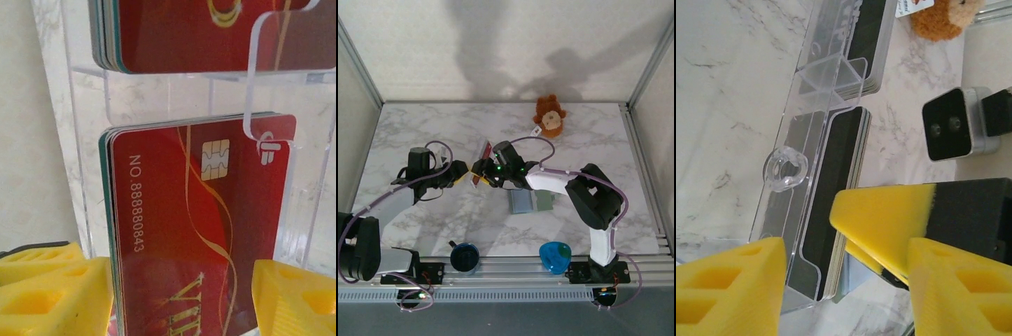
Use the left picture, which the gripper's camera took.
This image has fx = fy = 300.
Relative move from jaws to the credit cards located at x=197, y=224? Roughly is fine. Use a full sentence.
=> The end effector reaches the credit cards located at x=197, y=224 with its fingertips after moving 0 cm to the right, 2 cm up and 0 cm forward.
